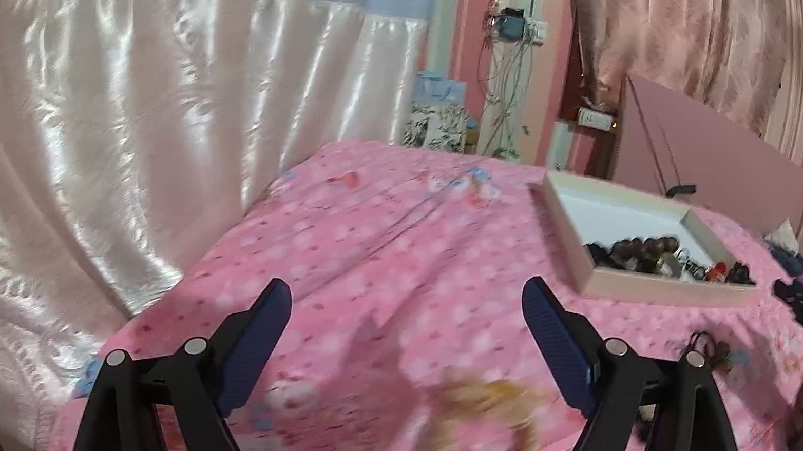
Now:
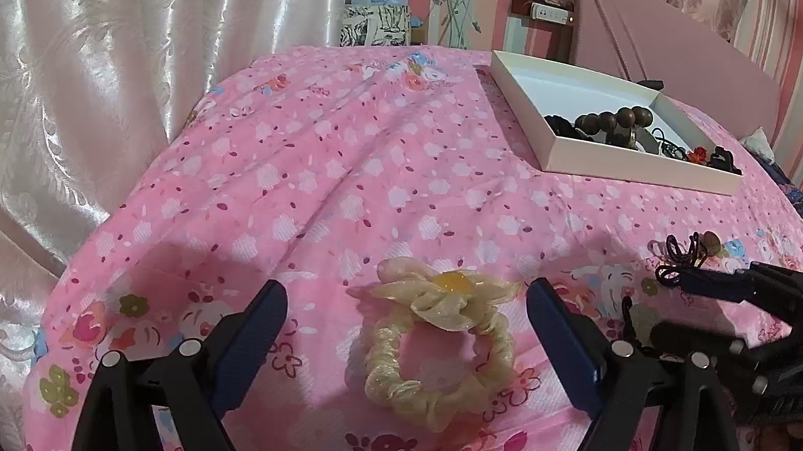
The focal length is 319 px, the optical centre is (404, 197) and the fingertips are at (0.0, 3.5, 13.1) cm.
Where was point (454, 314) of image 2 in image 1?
[499, 413]
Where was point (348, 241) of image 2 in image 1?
[420, 349]
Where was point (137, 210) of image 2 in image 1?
[221, 282]
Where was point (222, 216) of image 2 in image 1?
[316, 313]
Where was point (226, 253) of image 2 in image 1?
[317, 344]
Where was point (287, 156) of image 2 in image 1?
[372, 267]
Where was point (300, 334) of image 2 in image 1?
[380, 420]
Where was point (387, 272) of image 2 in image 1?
[449, 376]
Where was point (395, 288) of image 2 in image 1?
[457, 392]
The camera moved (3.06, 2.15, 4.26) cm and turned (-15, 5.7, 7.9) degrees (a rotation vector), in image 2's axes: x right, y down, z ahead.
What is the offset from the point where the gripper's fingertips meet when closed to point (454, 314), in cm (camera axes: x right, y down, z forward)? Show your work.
In image 1: (499, 413)
Lens distortion: too large to triangulate
Estimated depth ≈ 11.5 cm
Right of the camera ≈ 1.9 cm
Down from the camera ≈ 4.5 cm
From the fingertips = (right, down, depth) − fingertips = (1.9, 4.5, 11.5) − (0.0, 3.5, 13.1) = (1.9, 1.0, -1.6) cm
Between the fingers? yes
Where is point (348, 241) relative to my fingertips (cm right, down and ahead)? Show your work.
In image 1: (420, 349)
Lens distortion: too large to triangulate
Estimated depth ≈ 16.4 cm
Right of the camera = (x − centre x) × depth ÷ focal length = (348 − 404) × 16.4 ÷ 319 = -2.9 cm
Down from the camera = (y − centre y) × depth ÷ focal length = (241 − 197) × 16.4 ÷ 319 = 2.3 cm
From the fingertips = (right, down, depth) − fingertips = (-2.9, 2.3, 16.4) − (0.0, 3.5, 13.1) = (-2.9, -1.2, 3.3) cm
Between the fingers? no
